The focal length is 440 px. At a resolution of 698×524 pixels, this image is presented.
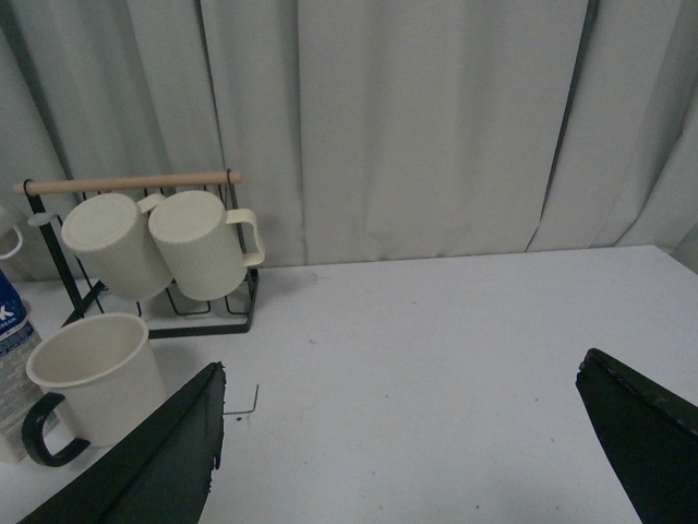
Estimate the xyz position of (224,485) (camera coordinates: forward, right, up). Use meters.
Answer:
(0.350, -0.102, -0.177)

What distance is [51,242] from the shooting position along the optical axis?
1.586ft

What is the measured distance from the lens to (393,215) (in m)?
0.603

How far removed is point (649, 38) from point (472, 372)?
0.417 meters

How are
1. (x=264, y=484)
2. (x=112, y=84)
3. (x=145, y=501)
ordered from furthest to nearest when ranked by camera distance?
(x=112, y=84)
(x=264, y=484)
(x=145, y=501)

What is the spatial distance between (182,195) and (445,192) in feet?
1.094

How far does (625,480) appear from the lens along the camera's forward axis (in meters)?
0.086

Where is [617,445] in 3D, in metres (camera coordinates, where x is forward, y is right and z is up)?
(0.087, 0.054, -0.036)

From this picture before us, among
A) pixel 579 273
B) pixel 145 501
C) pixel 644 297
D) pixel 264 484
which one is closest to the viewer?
pixel 145 501

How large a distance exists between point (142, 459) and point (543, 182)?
23.97 inches

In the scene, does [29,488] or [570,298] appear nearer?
[29,488]

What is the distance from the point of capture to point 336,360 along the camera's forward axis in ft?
1.555

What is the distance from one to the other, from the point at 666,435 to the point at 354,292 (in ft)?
1.688

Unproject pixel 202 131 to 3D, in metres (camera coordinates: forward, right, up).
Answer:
(0.505, -0.172, 0.158)

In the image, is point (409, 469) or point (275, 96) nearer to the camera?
point (409, 469)

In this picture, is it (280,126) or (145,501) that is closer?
(145,501)

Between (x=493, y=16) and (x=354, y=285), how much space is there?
0.356m

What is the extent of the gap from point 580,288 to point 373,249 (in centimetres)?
28.7

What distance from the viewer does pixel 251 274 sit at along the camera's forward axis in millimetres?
621

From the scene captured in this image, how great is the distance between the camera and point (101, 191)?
19.09 inches

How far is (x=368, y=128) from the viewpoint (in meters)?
0.521

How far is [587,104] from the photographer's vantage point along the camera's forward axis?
517 mm

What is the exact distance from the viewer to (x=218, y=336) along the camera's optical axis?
513 millimetres
